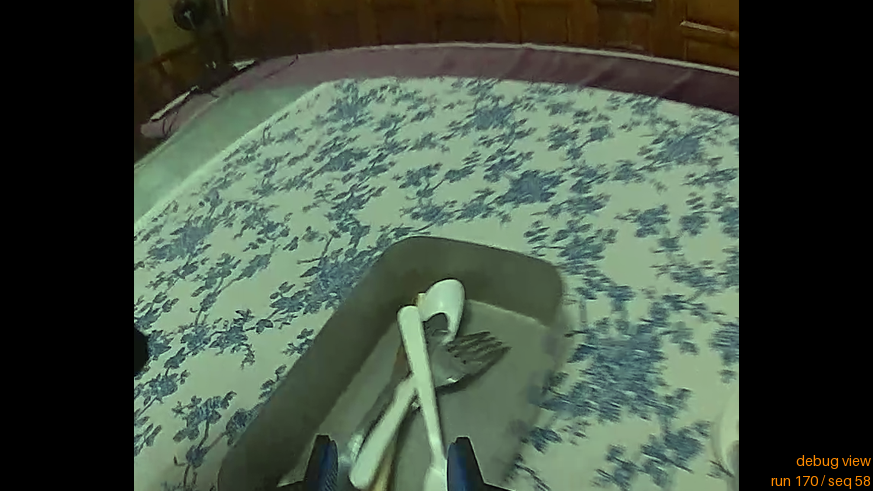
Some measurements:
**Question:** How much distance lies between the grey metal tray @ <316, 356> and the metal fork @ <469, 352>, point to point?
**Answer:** ~9.3 cm.

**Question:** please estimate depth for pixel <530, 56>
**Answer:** ~108.5 cm.

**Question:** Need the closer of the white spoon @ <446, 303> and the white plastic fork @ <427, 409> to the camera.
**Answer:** The white plastic fork.

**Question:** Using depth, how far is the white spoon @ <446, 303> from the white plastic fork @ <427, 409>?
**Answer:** ~8.1 cm.

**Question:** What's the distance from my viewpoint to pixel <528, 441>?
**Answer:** ~24.3 cm.

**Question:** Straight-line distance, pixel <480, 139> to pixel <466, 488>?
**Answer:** ~46.9 cm.

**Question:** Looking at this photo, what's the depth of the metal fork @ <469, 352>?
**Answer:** ~28.3 cm.

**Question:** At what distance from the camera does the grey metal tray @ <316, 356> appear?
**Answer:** ~26.0 cm.

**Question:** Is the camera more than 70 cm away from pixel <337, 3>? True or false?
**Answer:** True.

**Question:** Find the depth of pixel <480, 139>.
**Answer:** ~52.8 cm.

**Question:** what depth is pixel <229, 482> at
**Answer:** ~19.8 cm.

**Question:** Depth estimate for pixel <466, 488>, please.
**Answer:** ~9.6 cm.

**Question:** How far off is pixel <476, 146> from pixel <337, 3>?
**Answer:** ~125.2 cm.

